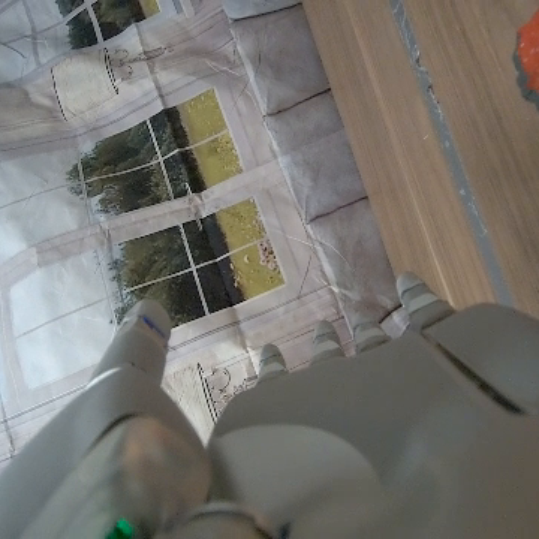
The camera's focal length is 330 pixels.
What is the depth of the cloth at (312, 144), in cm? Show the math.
Physical size ≈ 17.9 cm
Endpoints: (297, 104), (336, 208)
Size in pixels = sqrt((336 - 297)^2 + (208 - 104)^2) = 111 px
Distance from the camera = focal length * physical size / size in pixels = 330 * 17.9 / 111 = 53.2 cm
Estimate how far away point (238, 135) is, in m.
0.567
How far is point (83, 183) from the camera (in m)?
0.549
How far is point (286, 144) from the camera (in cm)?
55.6
